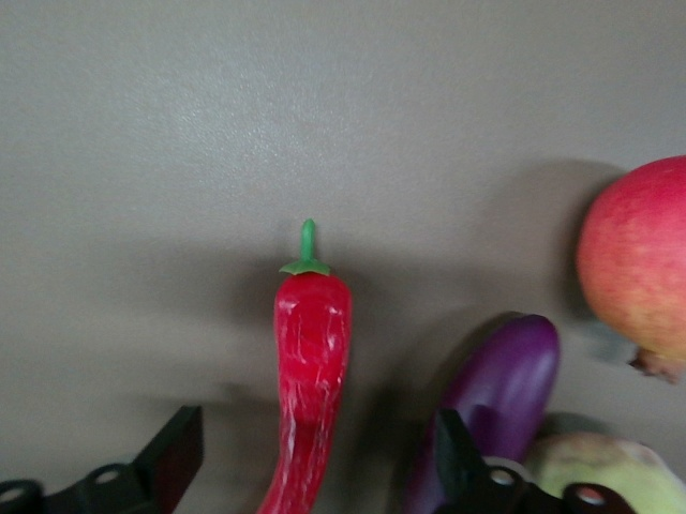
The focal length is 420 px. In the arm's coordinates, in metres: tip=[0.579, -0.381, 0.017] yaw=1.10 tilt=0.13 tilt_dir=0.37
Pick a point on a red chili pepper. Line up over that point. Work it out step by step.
Red chili pepper: pixel (311, 353)
Spot straight below the gripper: (320, 415)
Error right in the picture: about -0.002 m
Error up in the picture: about 0.027 m
Picture right, in the arm's axes = (cos(yaw), sin(yaw)) = (cos(1.10), sin(1.10)) = (0.454, 0.891)
Picture up, in the arm's axes = (-sin(yaw), cos(yaw)) = (-0.891, 0.454)
Move = error right * picture right + error up * picture up = -0.002 * (0.454, 0.891) + 0.027 * (-0.891, 0.454) = (-0.025, 0.010) m
New position = tip + move = (0.579, -0.381) + (-0.025, 0.010) = (0.554, -0.371) m
Distance to move = sqrt((-0.025)^2 + 0.010^2) = 0.027 m
Lined up to begin with (within 0.02 m)? 0.027 >= 0.02, so no
